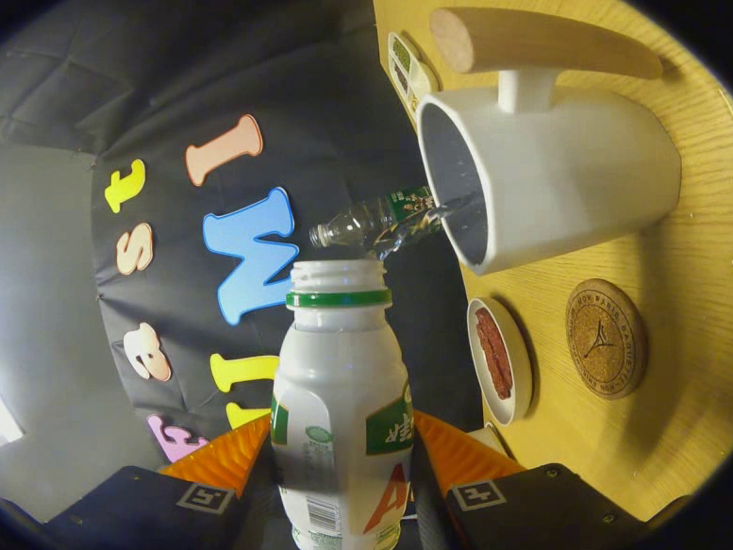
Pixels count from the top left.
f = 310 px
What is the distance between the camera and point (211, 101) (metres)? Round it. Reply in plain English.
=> Somewhere near 0.78 metres.
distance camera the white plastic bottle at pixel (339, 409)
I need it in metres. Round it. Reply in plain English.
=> It's roughly 0.09 metres from the lens.
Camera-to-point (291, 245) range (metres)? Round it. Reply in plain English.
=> I'd estimate 0.79 metres.
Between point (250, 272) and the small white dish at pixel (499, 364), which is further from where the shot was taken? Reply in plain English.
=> Point (250, 272) is further away.
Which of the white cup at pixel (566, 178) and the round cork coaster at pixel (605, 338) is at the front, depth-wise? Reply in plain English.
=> That would be the white cup.
